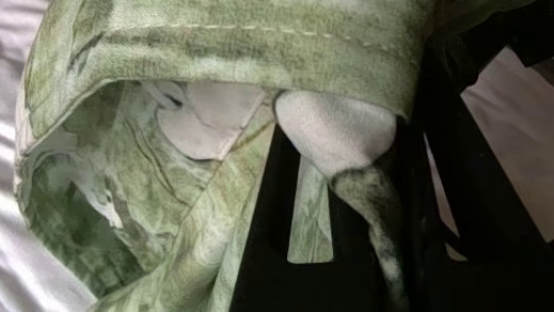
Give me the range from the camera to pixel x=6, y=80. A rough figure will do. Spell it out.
Sixty-one centimetres.
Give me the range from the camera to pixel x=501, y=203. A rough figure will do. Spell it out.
Nine centimetres.
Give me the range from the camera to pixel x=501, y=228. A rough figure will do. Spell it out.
Nine centimetres.
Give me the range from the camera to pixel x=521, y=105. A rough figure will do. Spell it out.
Sixty-nine centimetres.
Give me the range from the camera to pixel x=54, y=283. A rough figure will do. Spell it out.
Fifty centimetres.
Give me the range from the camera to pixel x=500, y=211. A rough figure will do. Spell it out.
Nine centimetres.
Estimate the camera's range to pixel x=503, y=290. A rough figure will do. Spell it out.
Eight centimetres.
